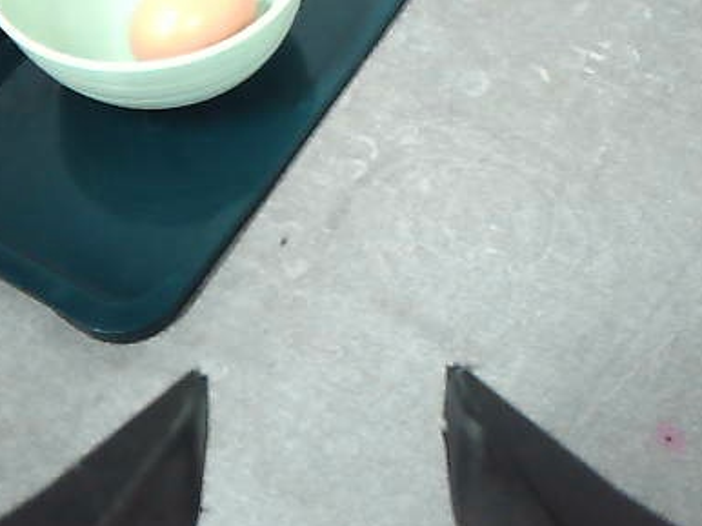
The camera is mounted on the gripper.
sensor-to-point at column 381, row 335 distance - 31.5 cm
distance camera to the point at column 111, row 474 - 9.3 cm
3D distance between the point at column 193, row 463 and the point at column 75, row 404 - 20.5 cm
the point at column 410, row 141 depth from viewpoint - 35.6 cm
